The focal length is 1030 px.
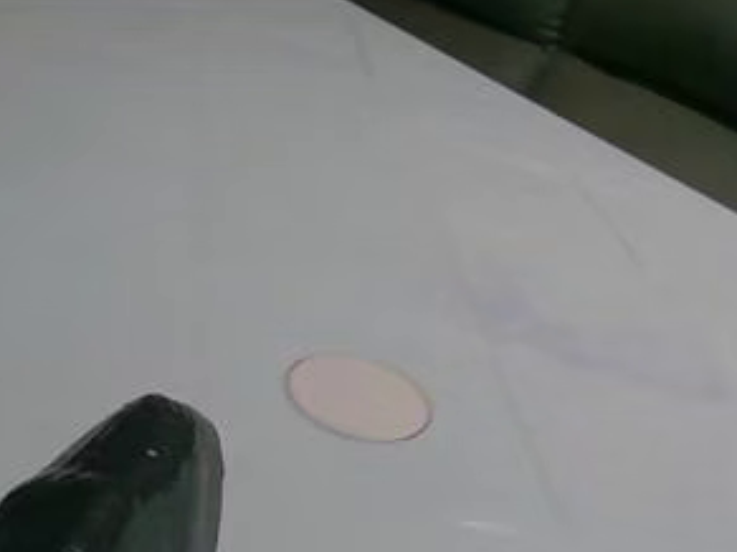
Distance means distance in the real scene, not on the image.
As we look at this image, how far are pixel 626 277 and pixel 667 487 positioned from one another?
0.18 meters

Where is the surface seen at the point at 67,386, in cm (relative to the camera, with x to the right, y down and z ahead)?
(-9.1, 3.4, 31.5)

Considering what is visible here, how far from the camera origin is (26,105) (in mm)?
499

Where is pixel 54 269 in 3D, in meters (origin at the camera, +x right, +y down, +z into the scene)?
(-0.111, -0.002, 0.373)

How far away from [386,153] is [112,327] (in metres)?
0.26

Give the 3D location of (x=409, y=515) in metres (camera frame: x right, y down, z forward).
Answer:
(0.012, 0.071, 0.298)

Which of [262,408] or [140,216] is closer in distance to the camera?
[262,408]

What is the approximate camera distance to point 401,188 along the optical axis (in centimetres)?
53.6

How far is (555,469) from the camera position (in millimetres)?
336

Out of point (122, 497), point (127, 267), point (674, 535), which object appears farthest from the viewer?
point (127, 267)

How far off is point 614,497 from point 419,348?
0.10 m

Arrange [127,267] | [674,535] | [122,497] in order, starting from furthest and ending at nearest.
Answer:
1. [127,267]
2. [674,535]
3. [122,497]

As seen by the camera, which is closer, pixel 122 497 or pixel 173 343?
pixel 122 497

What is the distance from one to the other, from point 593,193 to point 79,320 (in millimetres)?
359

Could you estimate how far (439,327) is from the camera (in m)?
0.41

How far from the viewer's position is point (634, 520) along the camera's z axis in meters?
0.32

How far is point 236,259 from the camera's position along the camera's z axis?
1.369ft

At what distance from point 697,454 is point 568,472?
6.3cm

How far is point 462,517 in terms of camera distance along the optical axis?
30.3 cm

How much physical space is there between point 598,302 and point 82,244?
0.23 metres

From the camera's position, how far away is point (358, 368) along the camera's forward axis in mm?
364

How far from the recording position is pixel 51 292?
1.180ft
